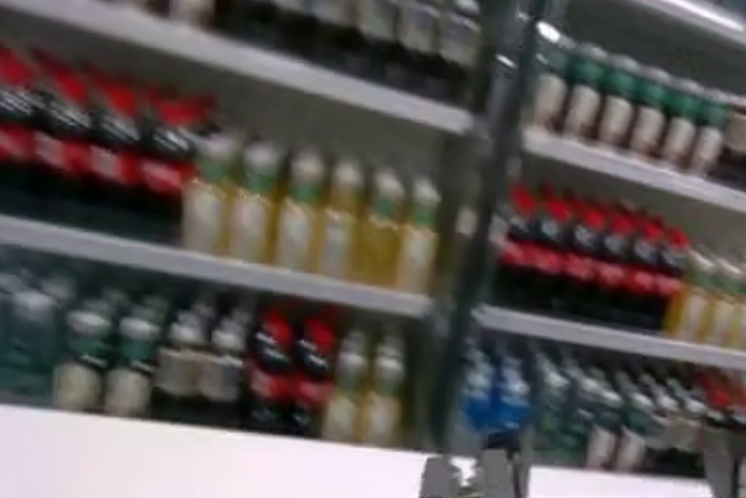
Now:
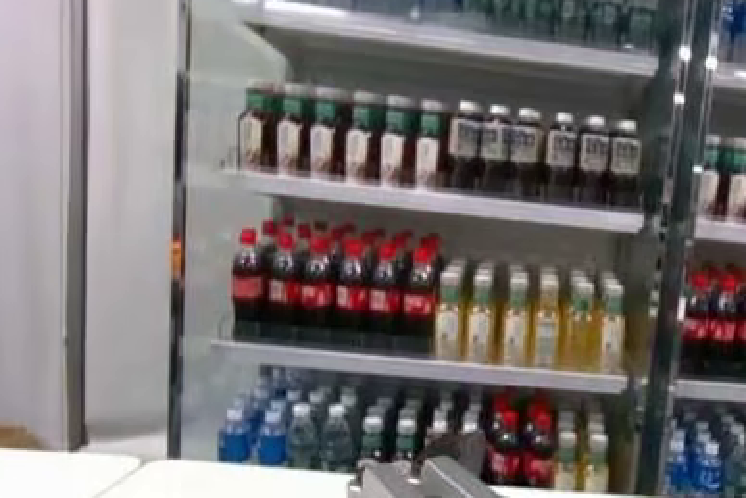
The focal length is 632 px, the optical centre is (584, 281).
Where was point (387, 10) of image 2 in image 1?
out of view
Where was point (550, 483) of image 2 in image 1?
[326, 411]
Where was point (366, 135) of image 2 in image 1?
out of view
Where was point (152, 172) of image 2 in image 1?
out of view
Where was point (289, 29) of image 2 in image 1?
out of view
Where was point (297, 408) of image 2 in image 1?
out of view
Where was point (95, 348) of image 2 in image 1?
out of view
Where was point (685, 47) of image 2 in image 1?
out of view
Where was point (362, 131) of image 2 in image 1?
out of view
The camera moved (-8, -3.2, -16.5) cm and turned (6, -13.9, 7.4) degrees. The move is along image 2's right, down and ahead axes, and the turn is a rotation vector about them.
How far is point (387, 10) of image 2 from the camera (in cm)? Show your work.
In image 1: out of view, so can't triangulate
Depth ≈ 135.9 cm
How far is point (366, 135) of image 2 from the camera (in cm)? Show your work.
In image 1: out of view, so can't triangulate
Depth ≈ 134.6 cm
